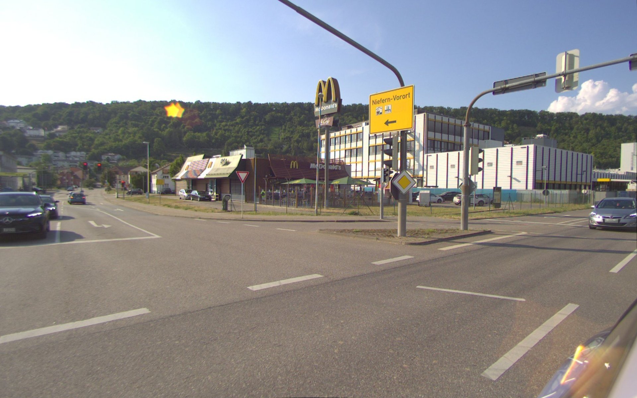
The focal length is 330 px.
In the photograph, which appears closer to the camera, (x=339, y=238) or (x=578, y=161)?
(x=339, y=238)

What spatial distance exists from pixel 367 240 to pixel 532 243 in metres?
5.06

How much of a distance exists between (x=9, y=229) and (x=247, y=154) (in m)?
35.6

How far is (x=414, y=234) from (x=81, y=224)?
16460mm

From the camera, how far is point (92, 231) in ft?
44.9

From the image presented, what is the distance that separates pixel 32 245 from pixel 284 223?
10890 millimetres

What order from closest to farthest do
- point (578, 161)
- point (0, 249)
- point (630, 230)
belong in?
point (0, 249) < point (630, 230) < point (578, 161)

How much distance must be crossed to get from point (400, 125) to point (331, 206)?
74.9 ft

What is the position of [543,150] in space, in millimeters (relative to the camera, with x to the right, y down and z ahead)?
(38248, -7245, 54929)

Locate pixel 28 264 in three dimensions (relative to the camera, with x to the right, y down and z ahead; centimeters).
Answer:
(-614, 143, 709)

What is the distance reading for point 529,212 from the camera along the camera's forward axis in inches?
970

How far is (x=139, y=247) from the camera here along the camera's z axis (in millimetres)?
9501

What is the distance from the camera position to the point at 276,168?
1591 inches

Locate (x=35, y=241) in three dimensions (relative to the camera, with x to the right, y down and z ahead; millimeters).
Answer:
(-9053, 1461, 10698)

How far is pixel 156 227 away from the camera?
52.7ft

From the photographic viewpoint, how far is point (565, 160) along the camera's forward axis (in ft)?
197

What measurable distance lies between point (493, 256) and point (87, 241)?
12039 mm

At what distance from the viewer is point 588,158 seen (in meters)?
65.8

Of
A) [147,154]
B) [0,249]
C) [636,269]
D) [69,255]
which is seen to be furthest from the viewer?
[147,154]

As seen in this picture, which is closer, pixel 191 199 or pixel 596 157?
pixel 191 199

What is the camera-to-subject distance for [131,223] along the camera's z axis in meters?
18.4

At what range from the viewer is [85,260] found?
296 inches

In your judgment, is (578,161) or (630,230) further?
(578,161)
